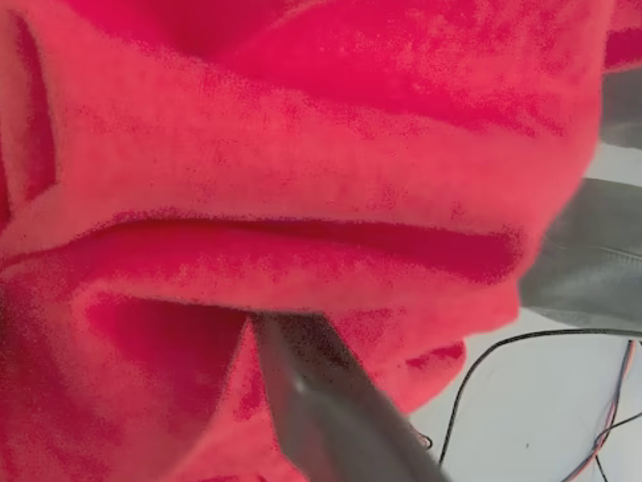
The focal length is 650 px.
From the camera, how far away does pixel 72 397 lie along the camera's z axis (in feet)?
0.314

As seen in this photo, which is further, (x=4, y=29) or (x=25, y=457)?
(x=25, y=457)

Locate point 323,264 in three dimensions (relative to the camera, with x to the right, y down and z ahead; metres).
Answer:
(0.000, 0.003, 0.089)

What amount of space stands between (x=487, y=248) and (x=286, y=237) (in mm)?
27

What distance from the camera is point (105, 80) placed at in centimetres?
7.2

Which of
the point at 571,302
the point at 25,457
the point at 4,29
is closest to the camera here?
the point at 4,29

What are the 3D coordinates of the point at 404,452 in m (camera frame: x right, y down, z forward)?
(0.008, 0.022, 0.076)

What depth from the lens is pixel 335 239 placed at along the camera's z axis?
0.298 feet

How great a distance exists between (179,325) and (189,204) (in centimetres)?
2.4

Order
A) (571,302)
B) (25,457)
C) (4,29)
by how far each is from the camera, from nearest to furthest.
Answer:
(4,29), (25,457), (571,302)

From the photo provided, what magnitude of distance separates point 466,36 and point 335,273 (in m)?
0.035

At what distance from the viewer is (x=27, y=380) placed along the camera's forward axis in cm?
9.6

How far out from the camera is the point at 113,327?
90mm

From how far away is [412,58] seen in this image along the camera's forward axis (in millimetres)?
87

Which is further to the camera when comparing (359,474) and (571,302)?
(571,302)

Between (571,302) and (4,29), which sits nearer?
(4,29)

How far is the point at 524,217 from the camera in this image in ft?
0.305

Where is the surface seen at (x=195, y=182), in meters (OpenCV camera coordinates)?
(-0.015, -0.007, 0.078)

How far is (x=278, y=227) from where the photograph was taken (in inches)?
3.48

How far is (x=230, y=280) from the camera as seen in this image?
8.6cm

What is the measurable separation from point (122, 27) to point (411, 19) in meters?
0.036

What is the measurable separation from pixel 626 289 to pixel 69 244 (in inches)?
32.87
